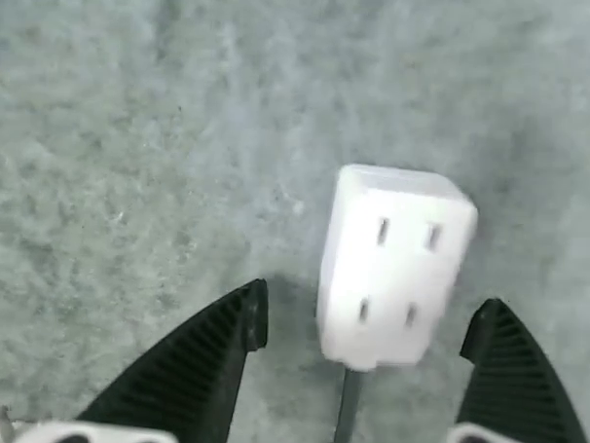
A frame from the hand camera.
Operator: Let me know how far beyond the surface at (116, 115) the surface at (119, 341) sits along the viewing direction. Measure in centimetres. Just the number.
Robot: 2.5
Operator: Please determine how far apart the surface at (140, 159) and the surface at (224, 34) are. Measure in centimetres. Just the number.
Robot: 3.8
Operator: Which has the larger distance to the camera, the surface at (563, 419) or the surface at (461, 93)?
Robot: surface at (461, 93)
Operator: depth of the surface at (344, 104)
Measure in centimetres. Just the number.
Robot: 11.1
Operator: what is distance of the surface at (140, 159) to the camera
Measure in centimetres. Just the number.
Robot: 11.4
